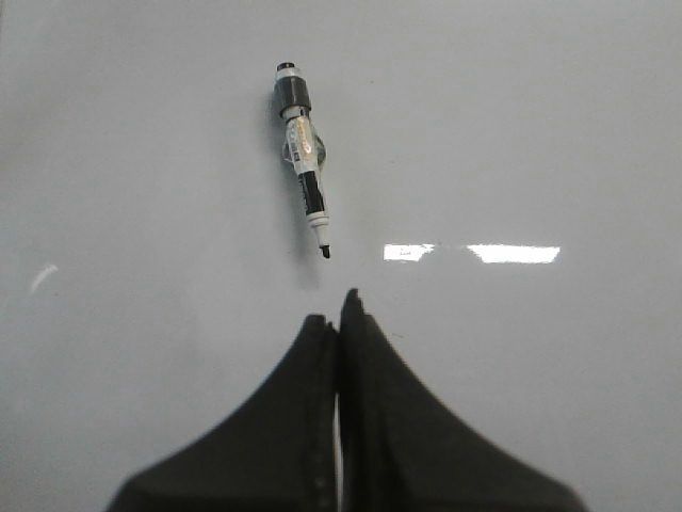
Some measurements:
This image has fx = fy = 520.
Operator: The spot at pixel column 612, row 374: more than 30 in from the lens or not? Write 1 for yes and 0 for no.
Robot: 0
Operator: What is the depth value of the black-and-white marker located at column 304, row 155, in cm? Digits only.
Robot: 35.5
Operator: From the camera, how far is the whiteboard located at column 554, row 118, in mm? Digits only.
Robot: 378
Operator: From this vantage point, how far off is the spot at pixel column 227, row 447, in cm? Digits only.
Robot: 6.6
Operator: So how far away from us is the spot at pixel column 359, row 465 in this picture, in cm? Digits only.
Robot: 8.1
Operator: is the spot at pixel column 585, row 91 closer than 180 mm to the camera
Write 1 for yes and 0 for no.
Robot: 0
